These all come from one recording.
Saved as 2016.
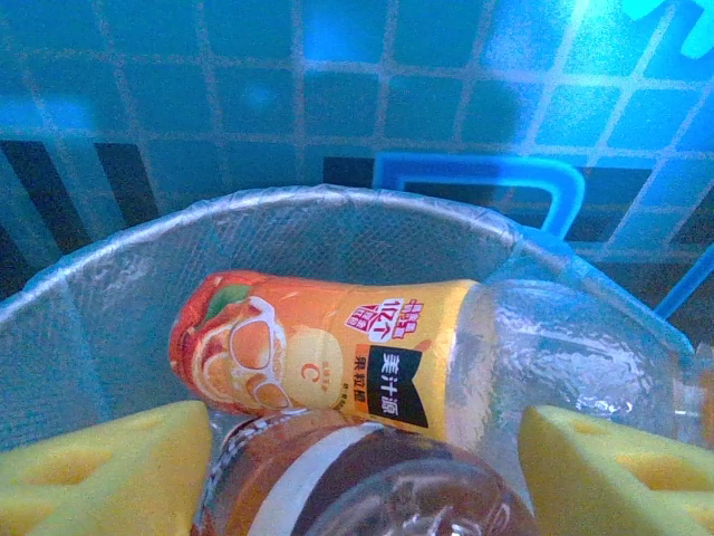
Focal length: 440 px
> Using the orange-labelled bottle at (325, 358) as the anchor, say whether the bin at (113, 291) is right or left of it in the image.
left
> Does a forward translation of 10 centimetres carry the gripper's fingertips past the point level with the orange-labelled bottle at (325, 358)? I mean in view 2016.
Yes
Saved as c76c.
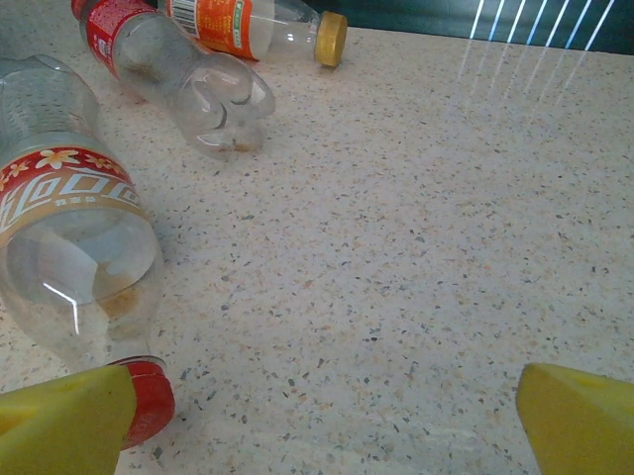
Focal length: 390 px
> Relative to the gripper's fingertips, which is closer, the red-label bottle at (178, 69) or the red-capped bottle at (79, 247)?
red-capped bottle
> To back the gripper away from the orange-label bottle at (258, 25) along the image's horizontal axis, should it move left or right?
right
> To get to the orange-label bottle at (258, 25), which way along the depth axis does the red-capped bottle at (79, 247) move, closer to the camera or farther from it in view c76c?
farther
